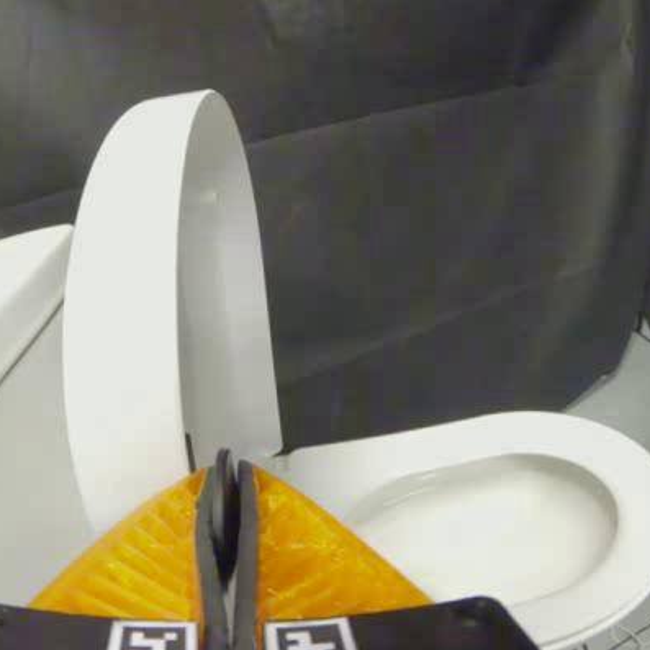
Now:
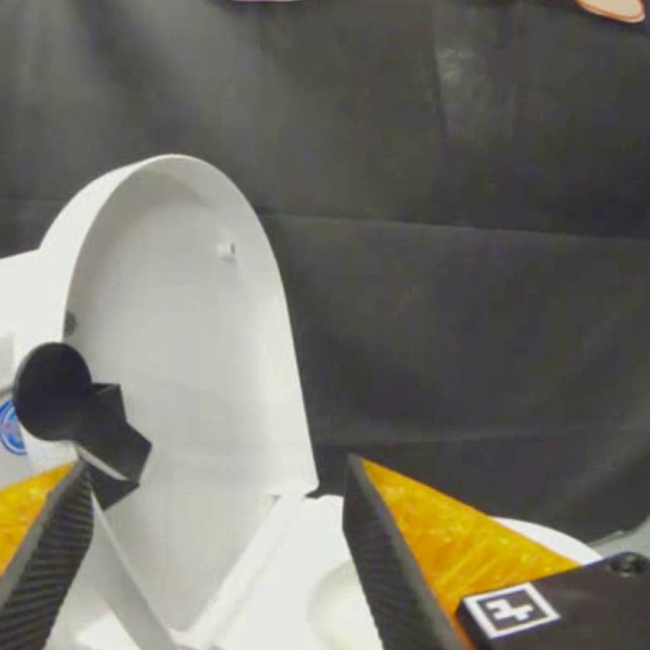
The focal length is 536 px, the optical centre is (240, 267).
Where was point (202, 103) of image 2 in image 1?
[7, 86]
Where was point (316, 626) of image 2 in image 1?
hidden
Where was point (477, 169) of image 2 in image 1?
[320, 67]
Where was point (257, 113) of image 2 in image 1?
[69, 76]
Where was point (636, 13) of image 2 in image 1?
out of view
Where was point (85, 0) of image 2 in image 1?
out of view
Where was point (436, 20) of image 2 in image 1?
out of view
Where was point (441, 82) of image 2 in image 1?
out of view
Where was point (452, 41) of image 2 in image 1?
out of view
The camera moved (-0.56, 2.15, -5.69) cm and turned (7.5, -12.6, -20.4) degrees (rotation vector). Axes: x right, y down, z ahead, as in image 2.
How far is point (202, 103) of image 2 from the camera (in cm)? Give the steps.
Same point in image 1: (7, 86)
Lens distortion: too large to triangulate
Depth by eye ≈ 65.7 cm
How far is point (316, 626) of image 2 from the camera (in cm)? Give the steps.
Same point in image 1: hidden, so can't triangulate
Depth by eye ≈ 33.6 cm
